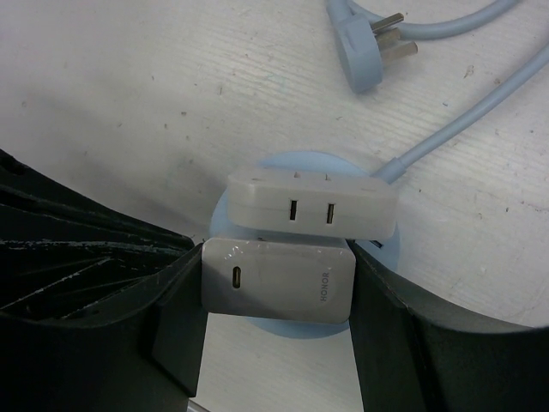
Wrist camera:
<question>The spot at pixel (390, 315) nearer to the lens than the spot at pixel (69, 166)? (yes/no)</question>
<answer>yes</answer>
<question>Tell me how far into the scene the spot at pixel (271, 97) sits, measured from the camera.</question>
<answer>approximately 205 mm</answer>
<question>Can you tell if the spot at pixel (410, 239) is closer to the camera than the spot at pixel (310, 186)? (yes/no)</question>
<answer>no</answer>
